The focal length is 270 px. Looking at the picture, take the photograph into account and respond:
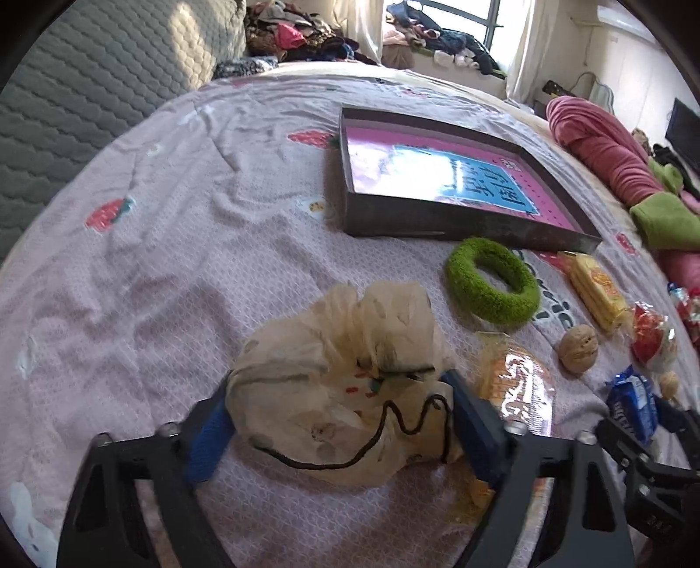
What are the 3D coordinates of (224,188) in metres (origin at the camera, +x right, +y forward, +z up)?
(-0.107, 0.208, 0.098)

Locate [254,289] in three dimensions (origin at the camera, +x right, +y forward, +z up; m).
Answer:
(-0.051, 0.145, 0.005)

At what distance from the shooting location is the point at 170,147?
0.865 feet

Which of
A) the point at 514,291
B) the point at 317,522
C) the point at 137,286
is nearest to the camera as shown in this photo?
the point at 317,522

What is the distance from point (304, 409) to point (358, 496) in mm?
51

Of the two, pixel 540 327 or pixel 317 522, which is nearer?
pixel 317 522

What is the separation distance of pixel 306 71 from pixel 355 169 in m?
0.929

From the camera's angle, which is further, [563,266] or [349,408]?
[563,266]

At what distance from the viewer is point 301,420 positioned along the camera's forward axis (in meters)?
0.079

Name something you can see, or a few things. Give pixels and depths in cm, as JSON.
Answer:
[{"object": "beige drawstring pouch", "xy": [337, 372], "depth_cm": 8.8}]

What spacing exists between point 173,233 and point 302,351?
0.154m

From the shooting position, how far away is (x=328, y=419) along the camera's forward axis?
79 millimetres

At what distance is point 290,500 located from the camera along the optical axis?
85 mm

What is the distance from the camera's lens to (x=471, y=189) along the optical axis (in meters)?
0.251

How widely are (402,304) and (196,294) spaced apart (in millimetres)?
114

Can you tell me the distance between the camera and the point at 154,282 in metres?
0.140

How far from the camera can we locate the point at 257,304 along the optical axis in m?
0.140

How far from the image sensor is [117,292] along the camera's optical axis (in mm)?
133
